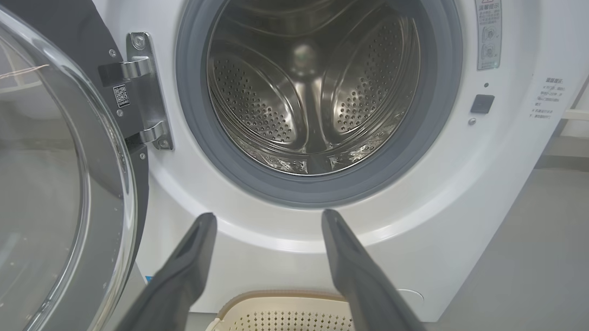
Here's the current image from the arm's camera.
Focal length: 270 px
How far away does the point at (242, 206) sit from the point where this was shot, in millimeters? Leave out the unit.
401
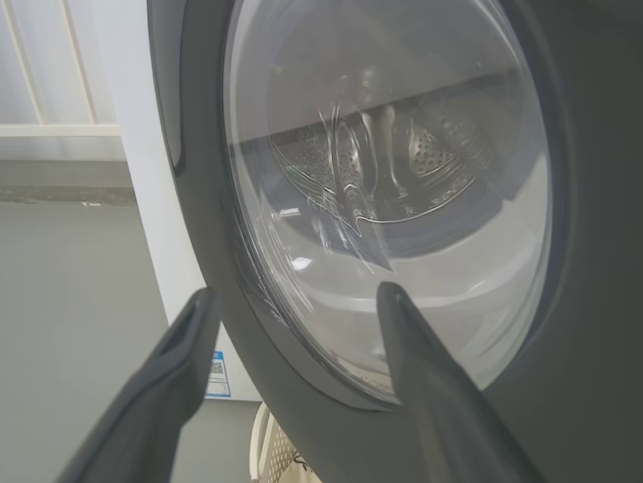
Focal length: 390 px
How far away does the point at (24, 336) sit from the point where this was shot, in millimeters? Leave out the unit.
776
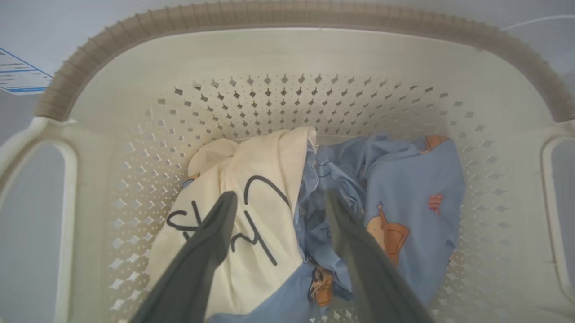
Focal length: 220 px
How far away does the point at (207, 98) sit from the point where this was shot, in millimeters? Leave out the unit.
157
